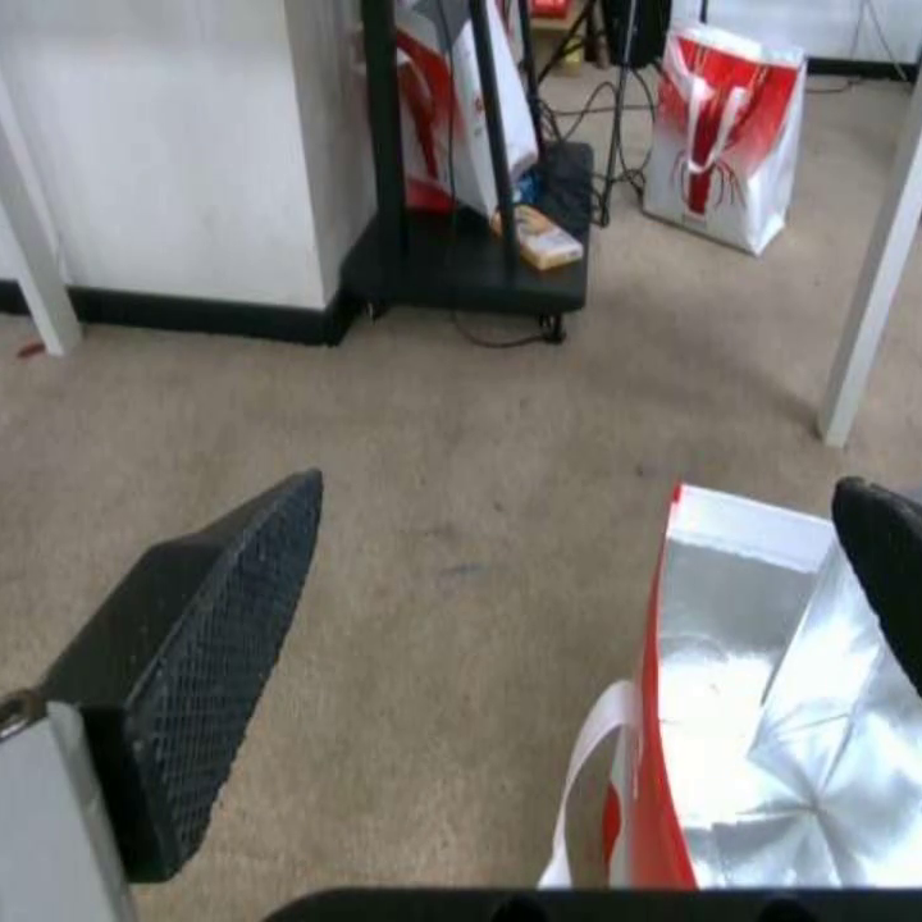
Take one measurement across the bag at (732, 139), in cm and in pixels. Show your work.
Physical size ≈ 30.6 cm
Opposite edges: (655, 128), (796, 149)
Apparent size = sqrt((796 - 655)^2 + (149 - 128)^2) = 143 px
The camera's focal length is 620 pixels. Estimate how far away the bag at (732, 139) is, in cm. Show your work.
Distance from the camera = focal length * physical size / apparent size = 620 * 30.6 / 143 = 132.7 cm
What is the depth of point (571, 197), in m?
1.266
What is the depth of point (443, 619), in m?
0.681
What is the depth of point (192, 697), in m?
0.077
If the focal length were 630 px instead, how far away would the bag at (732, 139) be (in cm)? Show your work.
Distance from the camera = focal length * physical size / apparent size = 630 * 30.6 / 143 = 134.8 cm
